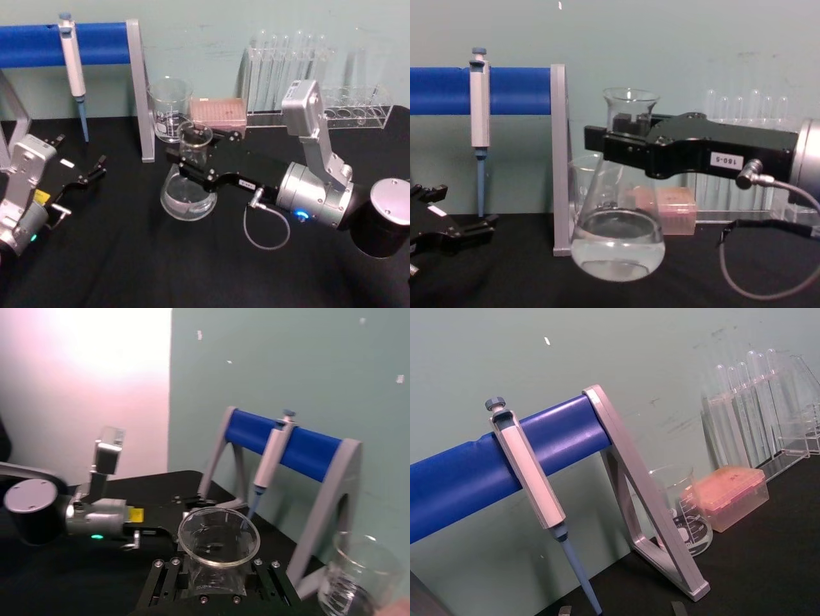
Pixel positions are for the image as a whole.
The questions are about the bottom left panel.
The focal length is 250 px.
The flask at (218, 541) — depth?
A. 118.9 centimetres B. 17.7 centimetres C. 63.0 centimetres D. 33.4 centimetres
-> B.
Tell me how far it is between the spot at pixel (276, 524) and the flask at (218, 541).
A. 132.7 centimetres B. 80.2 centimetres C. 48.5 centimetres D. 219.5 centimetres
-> C.
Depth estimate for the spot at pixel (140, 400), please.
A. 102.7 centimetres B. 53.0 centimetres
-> A.
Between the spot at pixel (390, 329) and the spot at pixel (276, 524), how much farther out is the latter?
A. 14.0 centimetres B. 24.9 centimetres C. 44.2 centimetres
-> B.
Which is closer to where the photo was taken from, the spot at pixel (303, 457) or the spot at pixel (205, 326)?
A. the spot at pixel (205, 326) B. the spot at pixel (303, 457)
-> B.
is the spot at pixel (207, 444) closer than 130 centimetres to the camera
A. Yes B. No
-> A.
